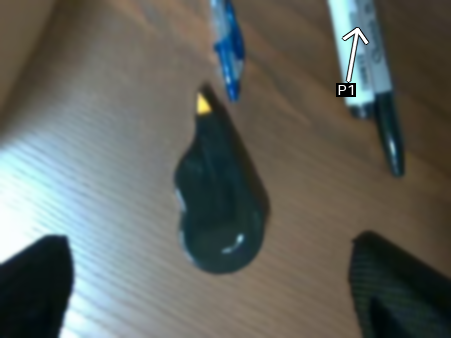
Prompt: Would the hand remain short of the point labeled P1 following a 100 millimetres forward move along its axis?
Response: yes

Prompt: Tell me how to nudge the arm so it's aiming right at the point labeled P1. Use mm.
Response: Move the gripper 82 millimetres right and 21 millimetres up.

